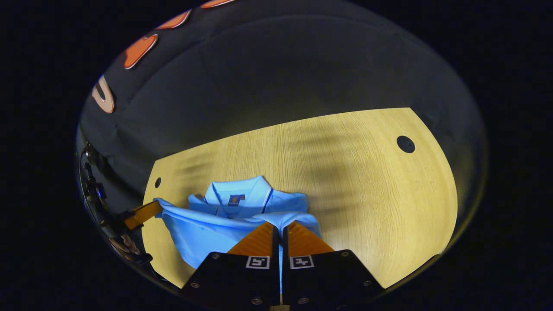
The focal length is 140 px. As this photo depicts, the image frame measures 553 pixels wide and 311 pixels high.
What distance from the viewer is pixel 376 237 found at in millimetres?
149

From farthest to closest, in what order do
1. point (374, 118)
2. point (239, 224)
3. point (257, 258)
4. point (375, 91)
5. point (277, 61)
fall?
point (374, 118) → point (375, 91) → point (277, 61) → point (239, 224) → point (257, 258)

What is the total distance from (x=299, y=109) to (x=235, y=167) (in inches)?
8.89

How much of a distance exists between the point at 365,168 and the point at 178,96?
1.399 feet

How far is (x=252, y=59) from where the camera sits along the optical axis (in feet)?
0.565

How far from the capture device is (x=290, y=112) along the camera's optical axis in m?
0.318

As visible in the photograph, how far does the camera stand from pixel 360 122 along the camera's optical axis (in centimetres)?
30.0

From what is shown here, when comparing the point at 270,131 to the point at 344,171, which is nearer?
the point at 344,171

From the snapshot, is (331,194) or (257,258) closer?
(257,258)

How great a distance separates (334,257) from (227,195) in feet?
0.893

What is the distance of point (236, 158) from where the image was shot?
35.0cm

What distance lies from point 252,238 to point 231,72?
27.7 cm

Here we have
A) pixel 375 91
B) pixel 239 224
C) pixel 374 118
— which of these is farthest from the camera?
pixel 374 118

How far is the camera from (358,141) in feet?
0.898

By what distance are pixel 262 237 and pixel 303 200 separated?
146mm

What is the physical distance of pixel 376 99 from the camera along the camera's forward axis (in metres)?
0.261

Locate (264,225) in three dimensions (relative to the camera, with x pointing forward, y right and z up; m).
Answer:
(0.122, -0.013, -0.074)

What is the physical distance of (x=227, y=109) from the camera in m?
0.285

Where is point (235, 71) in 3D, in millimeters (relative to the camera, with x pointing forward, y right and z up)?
(192, -75, 178)

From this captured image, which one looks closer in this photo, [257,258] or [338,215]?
[257,258]

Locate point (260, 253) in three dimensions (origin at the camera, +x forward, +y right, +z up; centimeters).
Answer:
(7.6, -1.2, -7.6)

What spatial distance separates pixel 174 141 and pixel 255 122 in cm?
29.9

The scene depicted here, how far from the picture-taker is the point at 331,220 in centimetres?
20.0
